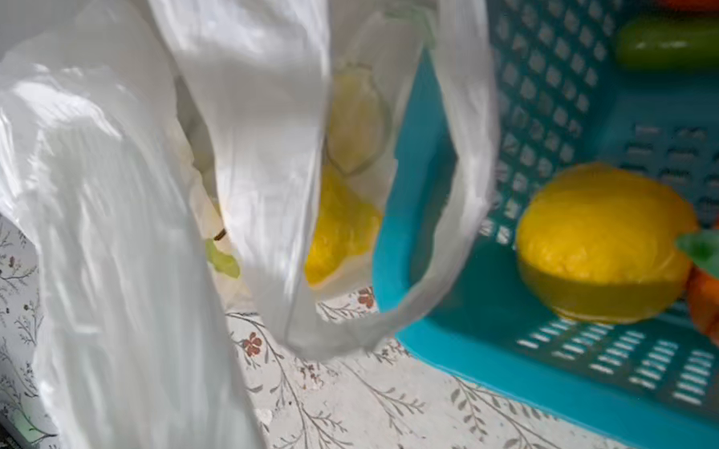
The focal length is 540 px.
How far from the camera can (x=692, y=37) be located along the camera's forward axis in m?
0.259

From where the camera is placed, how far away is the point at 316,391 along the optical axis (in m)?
0.323

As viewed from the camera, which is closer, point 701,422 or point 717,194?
point 701,422

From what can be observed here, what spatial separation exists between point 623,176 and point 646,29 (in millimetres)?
73

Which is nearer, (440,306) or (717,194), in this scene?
(440,306)

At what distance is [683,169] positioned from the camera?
26.8cm

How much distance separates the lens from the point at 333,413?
1.032 ft

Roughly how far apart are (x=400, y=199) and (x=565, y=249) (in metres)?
0.063

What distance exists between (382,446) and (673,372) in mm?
148

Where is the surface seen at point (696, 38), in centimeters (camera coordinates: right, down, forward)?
(12.5, -6.6, 25.9)

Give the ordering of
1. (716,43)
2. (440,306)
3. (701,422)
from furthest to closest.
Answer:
1. (716,43)
2. (440,306)
3. (701,422)

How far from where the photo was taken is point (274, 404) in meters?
0.334

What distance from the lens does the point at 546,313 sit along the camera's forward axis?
0.237 m

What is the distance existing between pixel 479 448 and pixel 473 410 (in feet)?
0.056

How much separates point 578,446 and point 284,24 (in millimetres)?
222

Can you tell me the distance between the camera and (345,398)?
313 millimetres

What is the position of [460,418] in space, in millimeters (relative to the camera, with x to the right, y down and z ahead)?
(48, 94, 285)

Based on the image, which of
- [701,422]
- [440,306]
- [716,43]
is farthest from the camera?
[716,43]

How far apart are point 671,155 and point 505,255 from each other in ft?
0.275

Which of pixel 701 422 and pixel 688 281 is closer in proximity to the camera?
pixel 701 422

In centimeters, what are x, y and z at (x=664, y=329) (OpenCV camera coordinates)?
(11.8, 4.2, 25.1)

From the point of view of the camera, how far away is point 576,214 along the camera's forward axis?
221 mm

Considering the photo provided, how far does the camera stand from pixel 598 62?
278 millimetres
